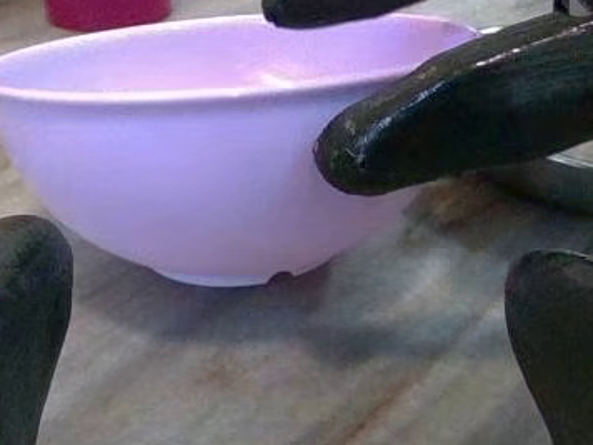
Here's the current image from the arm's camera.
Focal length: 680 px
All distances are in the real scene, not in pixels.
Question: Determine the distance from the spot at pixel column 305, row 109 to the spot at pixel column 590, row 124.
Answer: They're about 5.1 centimetres apart.

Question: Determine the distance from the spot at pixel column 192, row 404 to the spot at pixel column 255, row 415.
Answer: They're about 1.6 centimetres apart.

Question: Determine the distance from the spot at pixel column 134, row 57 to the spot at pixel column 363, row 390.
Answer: They're about 14.2 centimetres apart.

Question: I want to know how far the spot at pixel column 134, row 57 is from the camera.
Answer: The spot at pixel column 134, row 57 sits about 24.0 centimetres away.

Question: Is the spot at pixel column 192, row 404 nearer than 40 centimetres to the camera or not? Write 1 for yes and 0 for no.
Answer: 1

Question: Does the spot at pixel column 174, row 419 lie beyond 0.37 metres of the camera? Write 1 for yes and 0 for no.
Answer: 0

